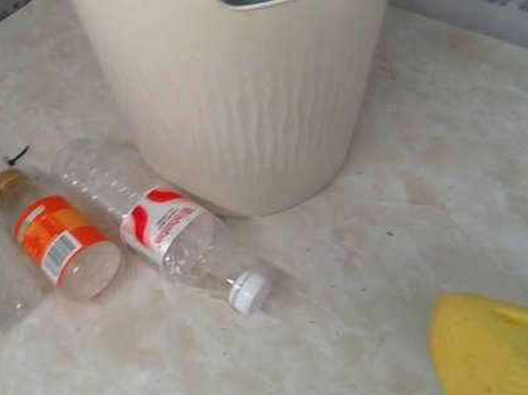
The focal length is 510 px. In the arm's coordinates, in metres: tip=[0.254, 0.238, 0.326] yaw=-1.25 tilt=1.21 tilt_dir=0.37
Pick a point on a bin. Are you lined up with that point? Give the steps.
Bin: at (239, 72)
Where the gripper would land if lowered vertically: below the image
Gap right in the image ~ 0.011 m
Gap up in the image ~ 0.198 m
Image right, in the arm's axes = (cos(yaw), sin(yaw)) = (cos(-1.25), sin(-1.25)) = (0.315, -0.949)
Image up, in the arm's axes = (-sin(yaw), cos(yaw)) = (0.949, 0.315)
Move = gap right * image right + gap up * image up = 0.011 * (0.315, -0.949) + 0.198 * (0.949, 0.315) = (0.191, 0.052) m
New position = tip + move = (0.254, 0.238) + (0.191, 0.052) = (0.445, 0.290) m
Distance to move = sqrt(0.191**2 + 0.052**2) = 0.198 m
Lined up (within 0.02 m)? 0.198 >= 0.02, so no
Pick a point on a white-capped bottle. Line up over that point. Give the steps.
White-capped bottle: at (163, 232)
Where the gripper would land if lowered vertically: below the image
Gap right in the image ~ -0.062 m
Gap up in the image ~ 0.176 m
Image right, in the arm's axes = (cos(yaw), sin(yaw)) = (cos(-1.25), sin(-1.25)) = (0.315, -0.949)
Image up, in the arm's axes = (-sin(yaw), cos(yaw)) = (0.949, 0.315)
Move = gap right * image right + gap up * image up = -0.062 * (0.315, -0.949) + 0.176 * (0.949, 0.315) = (0.147, 0.114) m
New position = tip + move = (0.254, 0.238) + (0.147, 0.114) = (0.401, 0.352) m
Distance to move = sqrt(0.147**2 + 0.114**2) = 0.186 m
Lined up before the move (within 0.02 m)? 0.186 >= 0.02, so no
